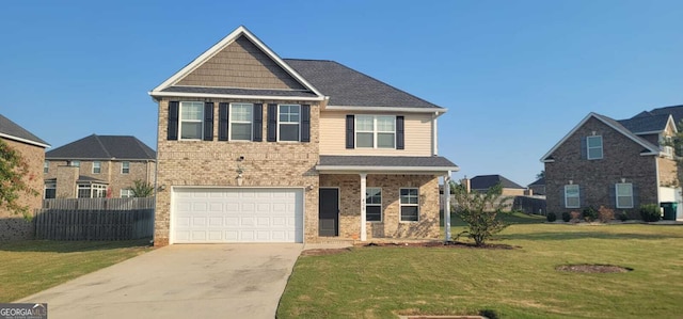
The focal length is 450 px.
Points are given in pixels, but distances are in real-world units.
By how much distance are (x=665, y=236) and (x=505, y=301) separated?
16150 mm

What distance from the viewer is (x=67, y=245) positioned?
62.3 feet

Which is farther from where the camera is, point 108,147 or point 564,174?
point 108,147

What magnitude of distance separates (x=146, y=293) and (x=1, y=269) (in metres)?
6.66

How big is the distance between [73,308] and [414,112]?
15080 mm

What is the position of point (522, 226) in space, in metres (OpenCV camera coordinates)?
(10.93, 4.06, 27.02)

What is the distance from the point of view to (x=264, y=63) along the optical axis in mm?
18250

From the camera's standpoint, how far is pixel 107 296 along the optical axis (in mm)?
8891

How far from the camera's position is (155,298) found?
28.3 ft

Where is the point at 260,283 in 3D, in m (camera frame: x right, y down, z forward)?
(-1.78, 2.74, 9.88)

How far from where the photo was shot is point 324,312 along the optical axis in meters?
7.16

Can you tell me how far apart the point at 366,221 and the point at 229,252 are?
655 centimetres

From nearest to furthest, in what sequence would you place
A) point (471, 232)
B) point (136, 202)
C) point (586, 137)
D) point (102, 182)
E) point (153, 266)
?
point (153, 266) < point (471, 232) < point (136, 202) < point (586, 137) < point (102, 182)

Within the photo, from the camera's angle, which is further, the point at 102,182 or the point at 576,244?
the point at 102,182

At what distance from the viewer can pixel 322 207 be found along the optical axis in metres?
19.4

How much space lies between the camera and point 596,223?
2862 centimetres

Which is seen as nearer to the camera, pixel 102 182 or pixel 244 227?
pixel 244 227

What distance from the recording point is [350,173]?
18.3m

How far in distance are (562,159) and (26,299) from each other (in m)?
33.2

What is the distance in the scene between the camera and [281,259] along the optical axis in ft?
43.6

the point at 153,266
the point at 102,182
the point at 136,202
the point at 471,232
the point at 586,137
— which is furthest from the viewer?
the point at 102,182

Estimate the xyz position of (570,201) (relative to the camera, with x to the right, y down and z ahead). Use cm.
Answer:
(1648, 300, 3219)

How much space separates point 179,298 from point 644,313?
317 inches
